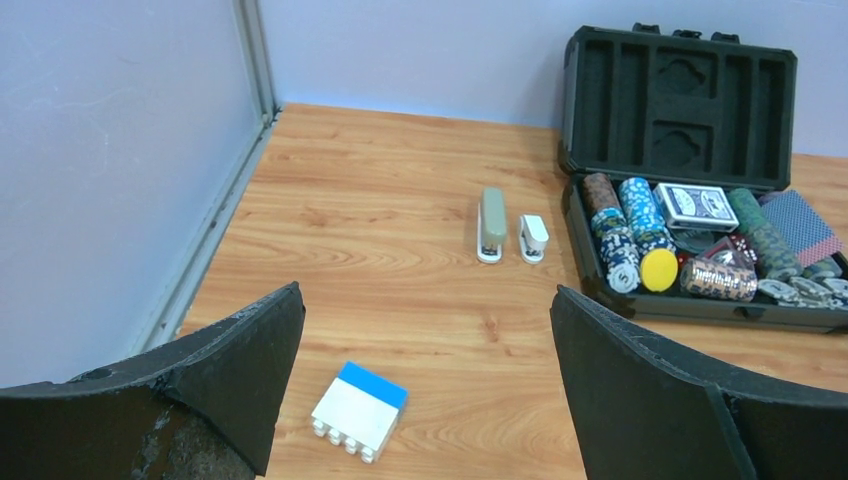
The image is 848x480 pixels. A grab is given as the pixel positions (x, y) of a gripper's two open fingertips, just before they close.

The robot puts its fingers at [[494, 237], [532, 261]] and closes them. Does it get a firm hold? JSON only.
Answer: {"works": false, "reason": "slips"}

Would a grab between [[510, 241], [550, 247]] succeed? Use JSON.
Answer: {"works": true}

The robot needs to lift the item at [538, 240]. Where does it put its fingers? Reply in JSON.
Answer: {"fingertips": [[512, 239], [547, 249]]}

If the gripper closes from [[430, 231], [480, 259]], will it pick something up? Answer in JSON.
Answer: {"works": false, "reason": "slips"}

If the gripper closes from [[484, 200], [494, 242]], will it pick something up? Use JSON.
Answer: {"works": false, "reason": "finger_hits_object"}

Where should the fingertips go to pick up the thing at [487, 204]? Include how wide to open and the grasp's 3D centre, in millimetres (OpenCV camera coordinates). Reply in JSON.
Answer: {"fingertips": [[470, 223], [508, 226]], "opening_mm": 49, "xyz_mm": [74, -24, 553]}

